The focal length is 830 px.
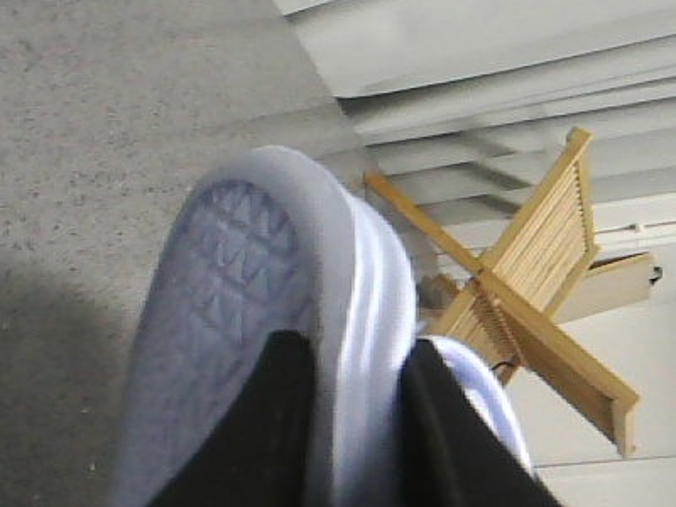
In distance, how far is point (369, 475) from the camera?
0.320 ft

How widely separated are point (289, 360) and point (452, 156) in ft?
3.436

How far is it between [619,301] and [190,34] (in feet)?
4.450

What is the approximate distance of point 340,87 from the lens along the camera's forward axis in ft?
3.032

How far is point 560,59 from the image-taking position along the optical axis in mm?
909

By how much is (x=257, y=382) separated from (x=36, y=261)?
31.7cm

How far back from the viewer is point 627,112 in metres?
1.024

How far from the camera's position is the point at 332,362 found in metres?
0.102

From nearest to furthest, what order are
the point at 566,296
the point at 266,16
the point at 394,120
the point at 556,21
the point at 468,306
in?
the point at 266,16, the point at 556,21, the point at 468,306, the point at 394,120, the point at 566,296

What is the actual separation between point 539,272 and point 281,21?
21.41 inches

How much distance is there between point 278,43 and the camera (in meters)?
0.760

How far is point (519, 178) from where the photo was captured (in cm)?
119.9

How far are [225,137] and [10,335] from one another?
0.939ft

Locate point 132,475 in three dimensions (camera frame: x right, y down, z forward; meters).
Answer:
(-0.037, 0.040, 0.158)

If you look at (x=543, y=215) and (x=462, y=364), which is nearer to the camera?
(x=462, y=364)

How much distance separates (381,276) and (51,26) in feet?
1.187

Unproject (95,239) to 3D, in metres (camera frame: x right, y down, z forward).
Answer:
(-0.126, -0.008, 0.437)

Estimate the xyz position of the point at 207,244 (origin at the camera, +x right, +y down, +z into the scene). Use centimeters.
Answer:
(-2.4, -0.2, 15.6)

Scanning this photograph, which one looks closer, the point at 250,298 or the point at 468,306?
the point at 250,298

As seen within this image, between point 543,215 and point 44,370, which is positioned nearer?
point 44,370

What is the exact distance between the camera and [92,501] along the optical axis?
415 millimetres

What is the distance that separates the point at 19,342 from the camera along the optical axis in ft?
1.219

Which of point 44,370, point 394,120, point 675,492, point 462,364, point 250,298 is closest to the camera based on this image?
point 250,298
